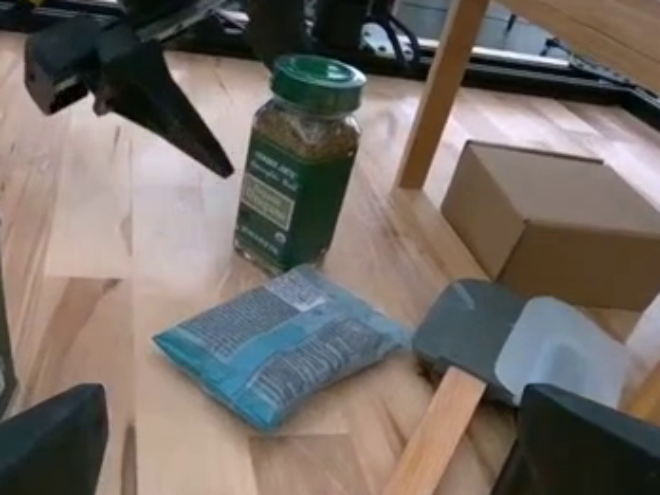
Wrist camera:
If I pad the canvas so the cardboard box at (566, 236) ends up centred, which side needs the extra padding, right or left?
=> right
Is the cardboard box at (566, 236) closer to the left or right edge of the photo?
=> right
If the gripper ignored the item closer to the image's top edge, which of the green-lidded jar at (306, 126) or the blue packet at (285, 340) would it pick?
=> the blue packet
